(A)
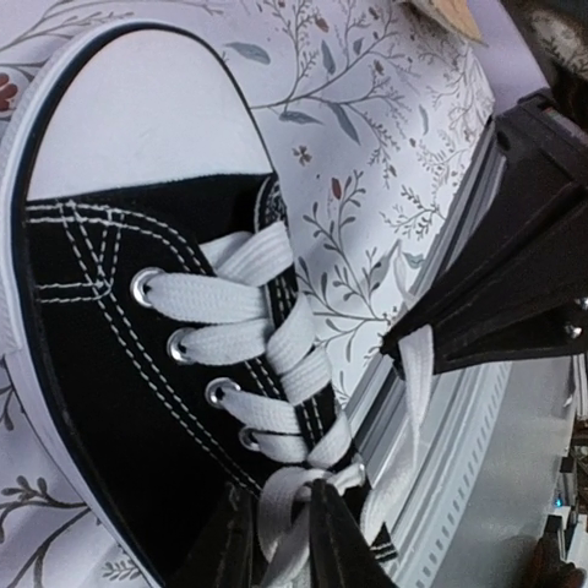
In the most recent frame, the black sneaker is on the left.
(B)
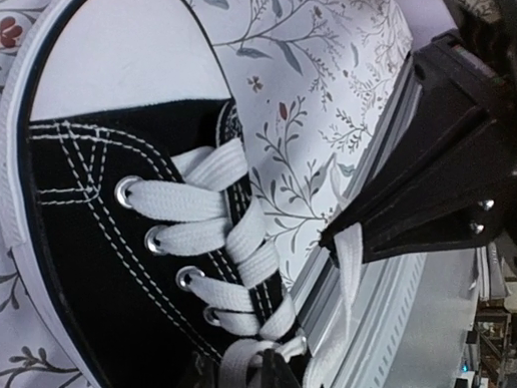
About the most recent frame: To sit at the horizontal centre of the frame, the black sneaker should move right.
